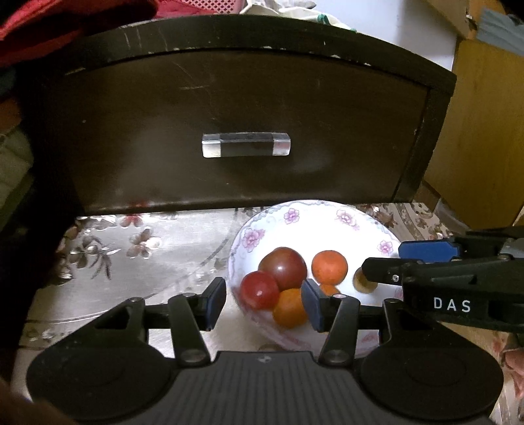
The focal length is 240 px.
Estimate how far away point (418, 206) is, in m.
0.337
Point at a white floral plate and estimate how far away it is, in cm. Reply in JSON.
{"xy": [313, 226], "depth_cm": 27.8}
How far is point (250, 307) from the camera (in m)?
0.178
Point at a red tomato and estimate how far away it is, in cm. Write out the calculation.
Position in the image: (259, 288)
Edges: (240, 290), (278, 290)
Size in the image = 278 - 240 = 38 px
Real size ≈ 2.9 cm
Distance from the camera = focal length · real size / size in the image = 240 · 2.9 / 38 = 18.3 cm
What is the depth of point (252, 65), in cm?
19.6
